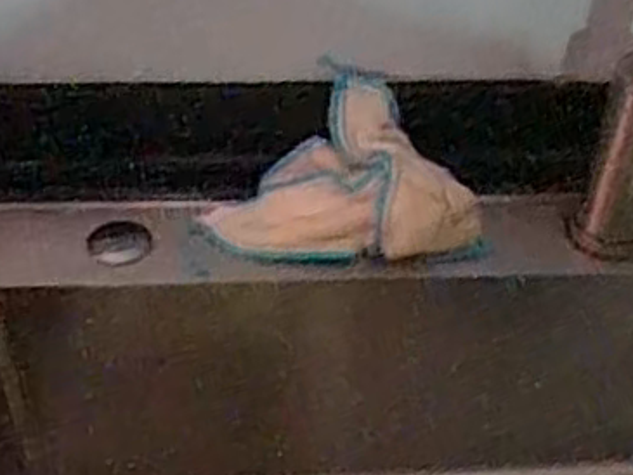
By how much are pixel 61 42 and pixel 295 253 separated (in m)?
0.190

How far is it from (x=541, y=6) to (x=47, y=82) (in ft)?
0.981

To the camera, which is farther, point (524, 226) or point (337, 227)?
point (524, 226)

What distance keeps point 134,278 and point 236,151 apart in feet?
0.374

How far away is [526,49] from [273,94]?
0.514ft

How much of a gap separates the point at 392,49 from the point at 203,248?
0.165 m

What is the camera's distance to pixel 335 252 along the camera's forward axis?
0.636 metres

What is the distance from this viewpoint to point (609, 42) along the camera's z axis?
645 mm

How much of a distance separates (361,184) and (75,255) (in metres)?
0.172

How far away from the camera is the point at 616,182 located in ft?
2.033

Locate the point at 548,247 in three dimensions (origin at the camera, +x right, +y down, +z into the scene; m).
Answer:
(0.148, 0.006, 0.693)

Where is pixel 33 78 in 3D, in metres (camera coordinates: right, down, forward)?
(-0.170, -0.095, 0.661)

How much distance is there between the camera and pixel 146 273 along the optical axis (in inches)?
24.90

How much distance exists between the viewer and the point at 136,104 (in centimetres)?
68.2

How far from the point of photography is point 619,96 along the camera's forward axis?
594 mm

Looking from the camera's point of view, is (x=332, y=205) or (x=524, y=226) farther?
(x=524, y=226)

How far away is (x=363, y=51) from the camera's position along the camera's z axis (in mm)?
661

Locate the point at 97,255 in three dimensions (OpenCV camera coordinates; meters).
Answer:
(-0.128, 0.011, 0.641)

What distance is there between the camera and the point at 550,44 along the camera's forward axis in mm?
659

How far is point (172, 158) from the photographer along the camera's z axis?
2.276 ft
